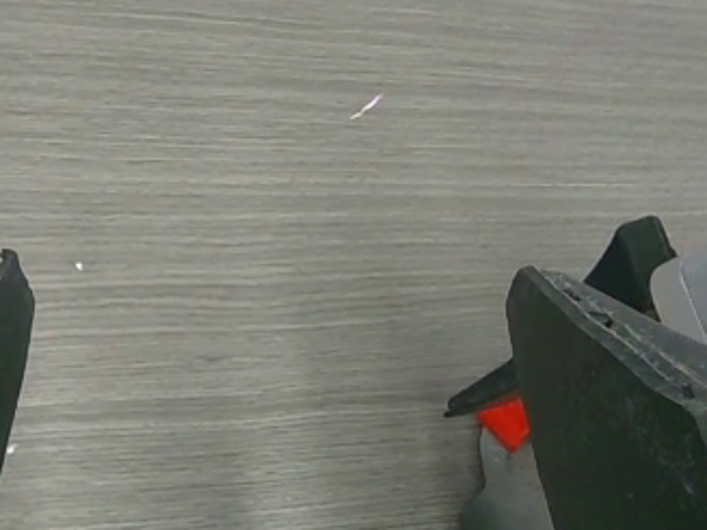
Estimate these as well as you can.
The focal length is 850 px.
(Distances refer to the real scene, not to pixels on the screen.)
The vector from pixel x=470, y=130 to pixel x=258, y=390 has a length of 17.5 centimeters.
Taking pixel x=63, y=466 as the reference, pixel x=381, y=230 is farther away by 8.7 centimeters.
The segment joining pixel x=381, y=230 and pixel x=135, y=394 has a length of 12.9 centimeters.
